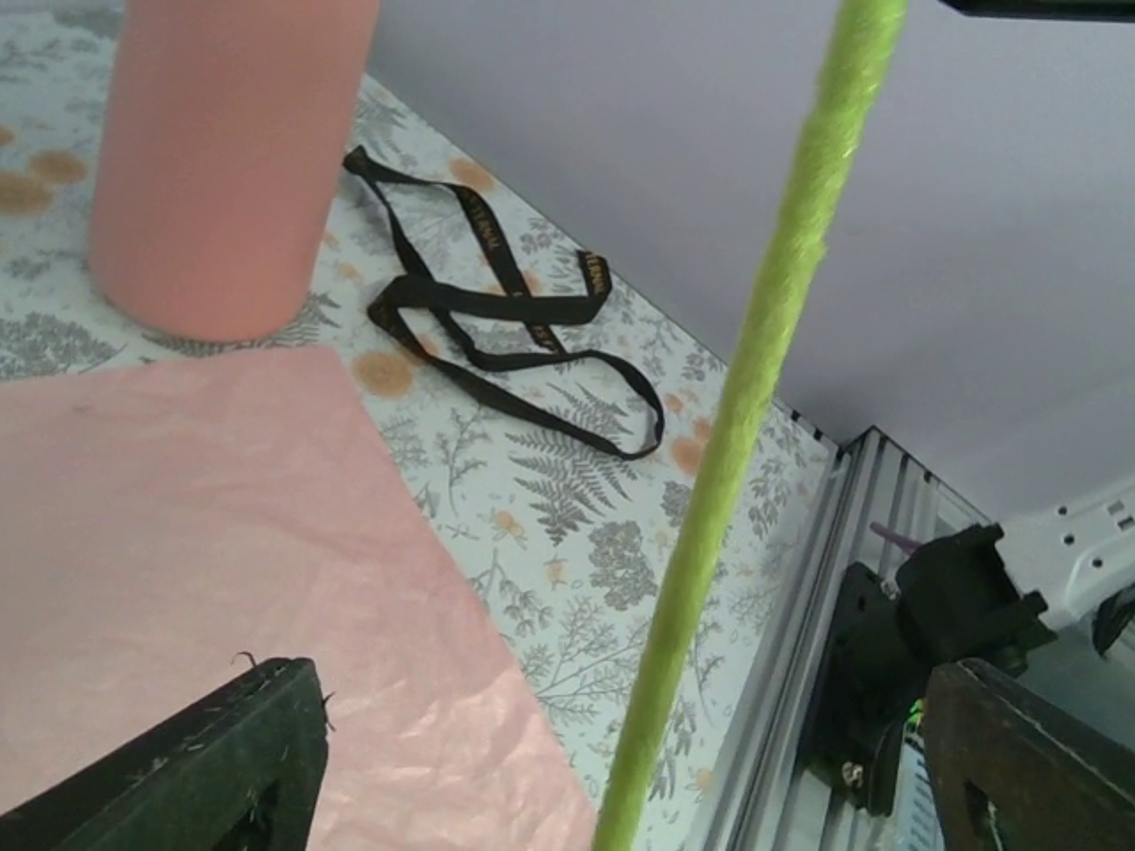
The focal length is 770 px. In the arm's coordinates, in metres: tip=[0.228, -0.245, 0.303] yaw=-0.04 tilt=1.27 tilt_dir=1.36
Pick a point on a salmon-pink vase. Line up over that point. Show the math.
Salmon-pink vase: pixel (236, 70)
Spot straight below the gripper: below the picture
Gap right in the picture ≈ -0.135 m
Gap up in the picture ≈ 0.310 m
Picture right, in the arm's axes = (cos(yaw), sin(yaw)) = (cos(-0.04), sin(-0.04)) = (0.999, -0.040)
Picture up, in the arm's axes = (-sin(yaw), cos(yaw)) = (0.040, 0.999)
Move = gap right × picture right + gap up × picture up = -0.135 × (0.999, -0.040) + 0.310 × (0.040, 0.999) = (-0.122, 0.315) m
Target = tip + move = (0.228, -0.245) + (-0.122, 0.315) = (0.106, 0.070) m
Length of the move = √((-0.122)² + 0.315²) = 0.338 m
Lined up before the move (within 0.02 m)? 0.338 ≥ 0.02, so no
